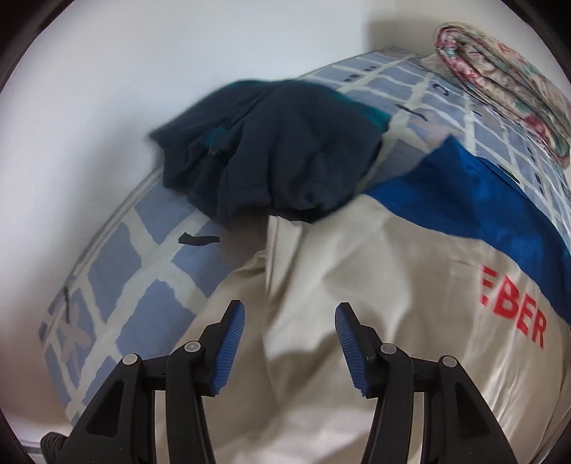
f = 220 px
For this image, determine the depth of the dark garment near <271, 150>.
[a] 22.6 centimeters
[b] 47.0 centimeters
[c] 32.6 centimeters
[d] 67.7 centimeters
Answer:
[a] 22.6 centimeters
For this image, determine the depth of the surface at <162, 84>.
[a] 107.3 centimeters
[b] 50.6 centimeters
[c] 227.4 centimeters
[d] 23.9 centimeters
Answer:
[d] 23.9 centimeters
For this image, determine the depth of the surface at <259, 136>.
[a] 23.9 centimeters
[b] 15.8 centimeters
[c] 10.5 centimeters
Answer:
[a] 23.9 centimeters
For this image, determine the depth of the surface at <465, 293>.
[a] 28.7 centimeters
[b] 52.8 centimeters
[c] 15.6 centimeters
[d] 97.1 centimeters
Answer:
[c] 15.6 centimeters
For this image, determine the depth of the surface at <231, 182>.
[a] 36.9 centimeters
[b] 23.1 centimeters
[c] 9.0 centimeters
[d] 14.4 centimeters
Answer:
[b] 23.1 centimeters
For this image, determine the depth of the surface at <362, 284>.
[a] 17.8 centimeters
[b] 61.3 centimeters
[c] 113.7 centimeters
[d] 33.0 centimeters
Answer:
[a] 17.8 centimeters
